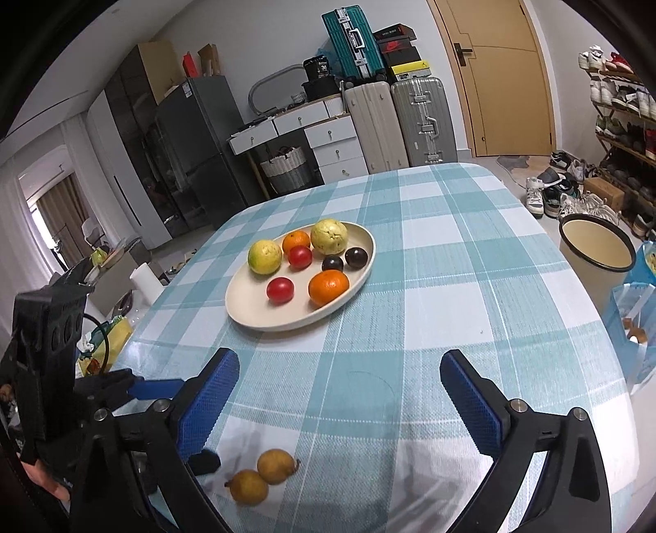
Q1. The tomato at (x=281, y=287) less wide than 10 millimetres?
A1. no

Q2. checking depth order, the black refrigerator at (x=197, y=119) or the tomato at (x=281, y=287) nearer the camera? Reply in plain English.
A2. Depth-wise, of the black refrigerator at (x=197, y=119) and the tomato at (x=281, y=287), the nearer is the tomato.

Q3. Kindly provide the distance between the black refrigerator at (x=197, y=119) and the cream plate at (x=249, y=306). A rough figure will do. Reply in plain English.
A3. A string stretched from the black refrigerator at (x=197, y=119) to the cream plate at (x=249, y=306) would measure 2075 millimetres.

